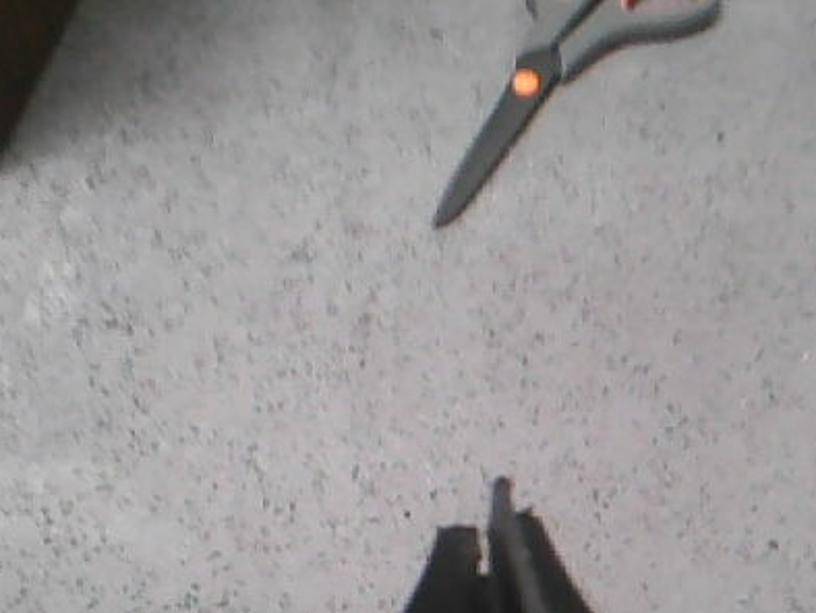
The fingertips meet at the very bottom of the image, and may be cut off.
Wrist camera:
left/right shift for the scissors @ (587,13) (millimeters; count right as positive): +41
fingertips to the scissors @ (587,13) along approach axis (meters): 0.35
